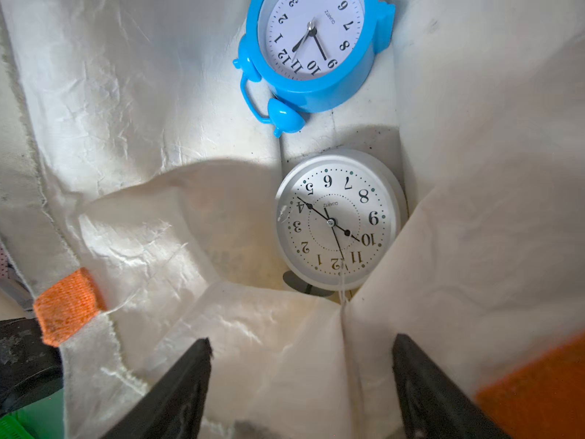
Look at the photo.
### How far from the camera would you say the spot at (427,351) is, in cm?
10.7 cm

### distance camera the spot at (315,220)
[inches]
8.1 in

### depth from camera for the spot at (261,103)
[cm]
24.6 cm

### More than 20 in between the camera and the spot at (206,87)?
No

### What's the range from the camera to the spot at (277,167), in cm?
25.3 cm

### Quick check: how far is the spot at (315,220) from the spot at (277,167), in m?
0.078 m

